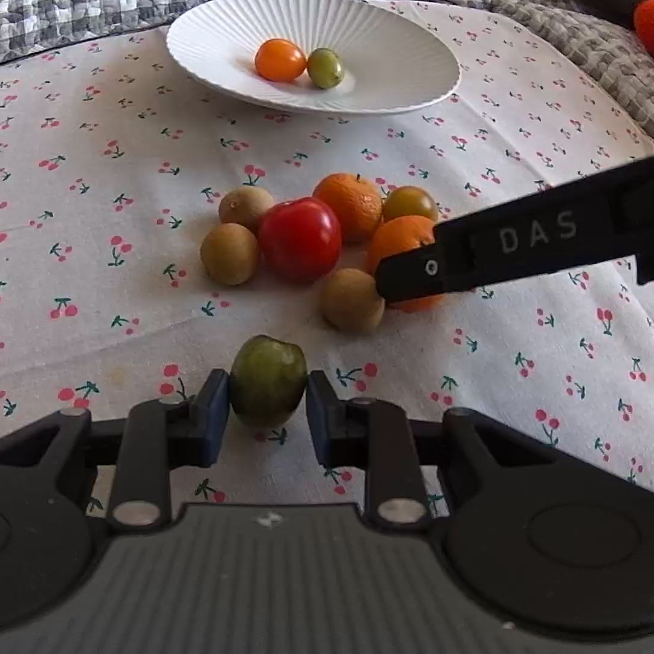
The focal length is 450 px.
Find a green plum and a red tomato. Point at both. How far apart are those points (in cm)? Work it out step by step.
Green plum: at (268, 387), depth ~ 14.2 cm
Red tomato: at (300, 239), depth ~ 19.6 cm
Difference across the image ~ 5.4 cm
Depth difference = 19.6 - 14.2 = 5.4 cm
Straight-line distance = sqrt(difference across the image**2 + depth difference**2) = sqrt(5.4**2 + 5.4**2) = 7.6 cm
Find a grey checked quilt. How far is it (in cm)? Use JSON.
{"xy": [32, 1], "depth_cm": 33.3}
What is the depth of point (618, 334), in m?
0.20
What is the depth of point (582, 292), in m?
0.22
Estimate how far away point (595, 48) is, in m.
0.37
